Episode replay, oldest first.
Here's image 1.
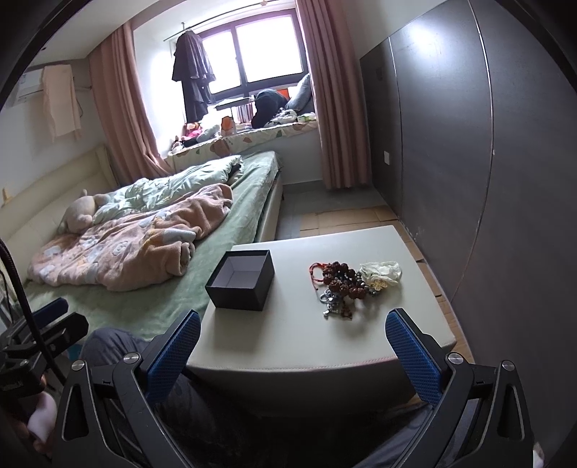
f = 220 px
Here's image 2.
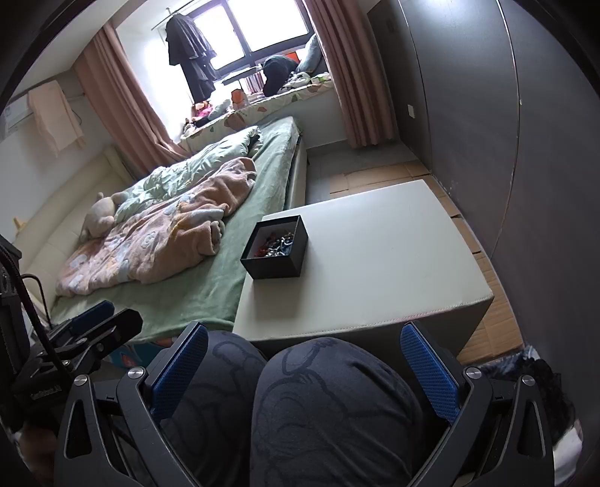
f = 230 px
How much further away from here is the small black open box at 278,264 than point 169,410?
About 34.8 cm.
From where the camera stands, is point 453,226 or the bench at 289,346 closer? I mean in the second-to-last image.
The bench at 289,346.
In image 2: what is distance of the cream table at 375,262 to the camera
About 39.2 cm.
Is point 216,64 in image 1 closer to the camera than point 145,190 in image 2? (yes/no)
No.
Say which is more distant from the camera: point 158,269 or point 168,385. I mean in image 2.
Point 158,269.
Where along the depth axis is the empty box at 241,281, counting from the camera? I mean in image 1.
About 47.3 cm.
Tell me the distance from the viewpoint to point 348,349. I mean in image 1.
About 29.9 cm.
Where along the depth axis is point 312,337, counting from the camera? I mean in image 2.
About 33.4 cm.
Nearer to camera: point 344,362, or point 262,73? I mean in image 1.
Point 344,362.
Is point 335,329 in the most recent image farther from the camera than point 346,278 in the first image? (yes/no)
No.
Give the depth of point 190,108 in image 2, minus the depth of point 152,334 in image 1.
169.2 cm.
